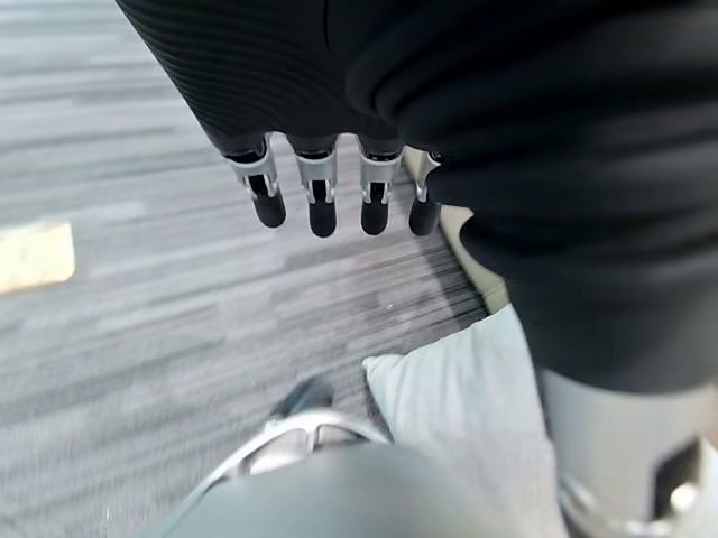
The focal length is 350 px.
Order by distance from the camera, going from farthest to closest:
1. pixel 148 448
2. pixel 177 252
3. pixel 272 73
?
pixel 177 252
pixel 148 448
pixel 272 73

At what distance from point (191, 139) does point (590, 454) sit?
0.869 meters

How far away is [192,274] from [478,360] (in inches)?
19.50

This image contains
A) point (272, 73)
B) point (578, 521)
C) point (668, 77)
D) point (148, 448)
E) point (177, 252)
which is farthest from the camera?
point (177, 252)

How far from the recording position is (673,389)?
2.64 inches

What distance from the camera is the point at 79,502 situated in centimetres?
45.7

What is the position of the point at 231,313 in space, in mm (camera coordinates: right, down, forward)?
(-231, 41, 602)

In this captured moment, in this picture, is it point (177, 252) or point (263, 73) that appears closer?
point (263, 73)

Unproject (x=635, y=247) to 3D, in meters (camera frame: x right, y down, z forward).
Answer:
(0.041, -0.006, 0.054)

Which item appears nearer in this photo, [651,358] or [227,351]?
[651,358]

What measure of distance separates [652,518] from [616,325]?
60 millimetres

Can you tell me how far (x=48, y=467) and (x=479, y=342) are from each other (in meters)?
0.600

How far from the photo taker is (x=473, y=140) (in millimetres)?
60

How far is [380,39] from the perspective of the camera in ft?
0.186

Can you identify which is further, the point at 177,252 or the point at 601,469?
the point at 177,252

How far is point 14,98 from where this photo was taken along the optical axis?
0.716m

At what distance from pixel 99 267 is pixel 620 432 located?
0.729m

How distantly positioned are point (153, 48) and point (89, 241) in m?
0.698

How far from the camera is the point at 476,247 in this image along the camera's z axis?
7.7 centimetres

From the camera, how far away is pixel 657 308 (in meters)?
0.057

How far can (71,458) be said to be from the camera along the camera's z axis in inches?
18.73

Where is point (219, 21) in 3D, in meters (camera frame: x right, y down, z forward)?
(-0.026, -0.047, 0.062)

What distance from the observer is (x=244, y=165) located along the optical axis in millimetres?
129
